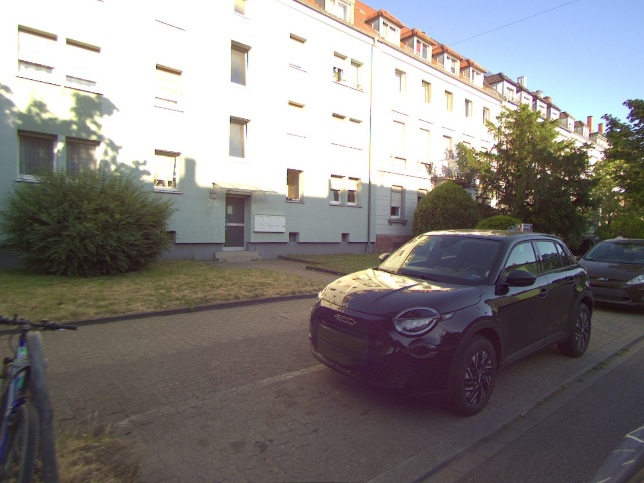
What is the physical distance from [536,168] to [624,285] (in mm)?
12551

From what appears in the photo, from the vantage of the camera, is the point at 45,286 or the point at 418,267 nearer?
the point at 418,267

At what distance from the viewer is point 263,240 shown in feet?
52.9

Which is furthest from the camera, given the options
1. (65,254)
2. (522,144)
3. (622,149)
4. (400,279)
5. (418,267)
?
(522,144)

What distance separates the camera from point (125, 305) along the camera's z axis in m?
6.46

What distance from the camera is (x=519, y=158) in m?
22.0

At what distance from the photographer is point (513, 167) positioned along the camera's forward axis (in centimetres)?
2217

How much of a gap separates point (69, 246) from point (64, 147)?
4.27 metres

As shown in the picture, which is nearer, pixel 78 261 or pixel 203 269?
pixel 78 261

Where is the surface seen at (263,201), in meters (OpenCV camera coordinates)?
(-2.37, -1.55, 16.08)

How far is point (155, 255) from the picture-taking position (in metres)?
11.0

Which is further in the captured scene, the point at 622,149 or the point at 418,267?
the point at 622,149

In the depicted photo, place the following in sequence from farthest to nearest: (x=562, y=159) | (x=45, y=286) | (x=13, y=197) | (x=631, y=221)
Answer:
(x=631, y=221), (x=562, y=159), (x=13, y=197), (x=45, y=286)

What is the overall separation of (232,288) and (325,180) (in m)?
10.8

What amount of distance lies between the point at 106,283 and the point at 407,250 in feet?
21.0

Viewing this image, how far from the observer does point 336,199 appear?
754 inches

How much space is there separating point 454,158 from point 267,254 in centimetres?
1480

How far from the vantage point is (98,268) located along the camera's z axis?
9.48 meters

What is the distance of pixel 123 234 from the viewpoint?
9.64 m

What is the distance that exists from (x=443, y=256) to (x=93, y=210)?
8523 millimetres

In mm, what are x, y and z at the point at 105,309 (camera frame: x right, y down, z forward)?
(-3378, 1020, 6220)

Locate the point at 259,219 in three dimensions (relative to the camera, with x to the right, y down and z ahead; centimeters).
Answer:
(-250, -82, 1581)

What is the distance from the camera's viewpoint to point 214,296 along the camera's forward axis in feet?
24.3
